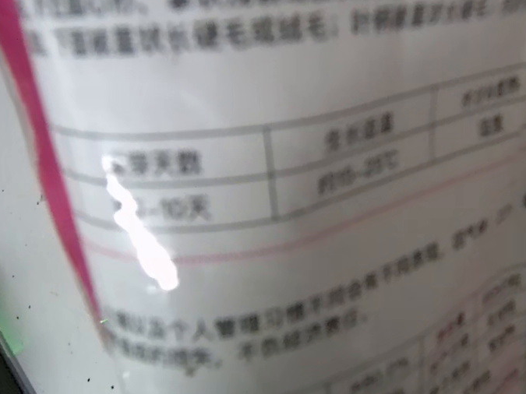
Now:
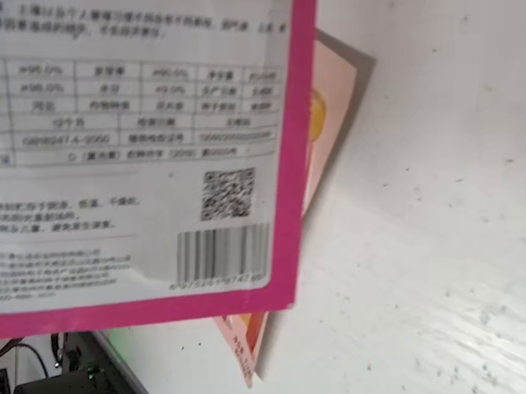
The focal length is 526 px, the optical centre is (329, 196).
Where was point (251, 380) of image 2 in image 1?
out of view
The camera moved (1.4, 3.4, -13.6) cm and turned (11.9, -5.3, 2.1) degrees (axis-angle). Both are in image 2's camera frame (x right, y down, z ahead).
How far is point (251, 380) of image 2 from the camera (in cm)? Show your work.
Same point in image 1: out of view, so can't triangulate
Depth: about 29.3 cm
